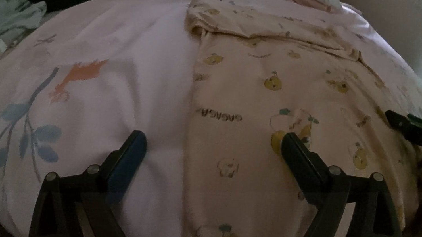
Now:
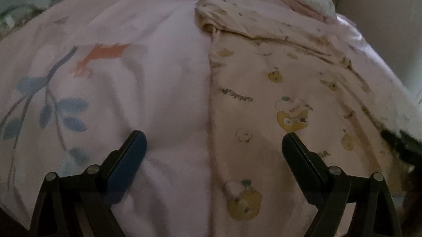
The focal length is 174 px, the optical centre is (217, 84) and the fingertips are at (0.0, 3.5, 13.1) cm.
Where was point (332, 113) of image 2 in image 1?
[341, 122]
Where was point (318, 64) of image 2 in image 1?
[324, 60]
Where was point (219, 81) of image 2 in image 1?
[198, 99]
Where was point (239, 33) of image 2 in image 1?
[232, 33]
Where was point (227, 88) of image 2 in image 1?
[208, 108]
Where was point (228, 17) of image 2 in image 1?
[221, 16]
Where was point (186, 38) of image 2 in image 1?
[171, 46]
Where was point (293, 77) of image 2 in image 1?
[294, 82]
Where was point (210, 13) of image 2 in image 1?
[200, 14]
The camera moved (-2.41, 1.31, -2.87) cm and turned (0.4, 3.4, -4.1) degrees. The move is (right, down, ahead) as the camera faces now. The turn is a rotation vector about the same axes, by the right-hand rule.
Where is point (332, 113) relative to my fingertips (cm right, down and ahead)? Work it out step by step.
In image 1: (341, 122)
Lens distortion: too large to triangulate
Estimated depth ~ 17.3 cm
Right of the camera ~ 13.8 cm
Down from the camera ~ 3.4 cm
Offset = (right, down, depth) - fingertips = (13.8, 3.4, 17.3) - (0.0, 3.5, 13.1) = (13.8, -0.1, 4.2) cm
Between the fingers? no
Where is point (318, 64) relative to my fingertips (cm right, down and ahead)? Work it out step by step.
In image 1: (324, 60)
Lens distortion: too large to triangulate
Estimated depth ~ 27.9 cm
Right of the camera ~ 18.6 cm
Down from the camera ~ -3.7 cm
Offset = (right, down, depth) - fingertips = (18.6, -3.7, 27.9) - (0.0, 3.5, 13.1) = (18.6, -7.2, 14.8) cm
Between the fingers? no
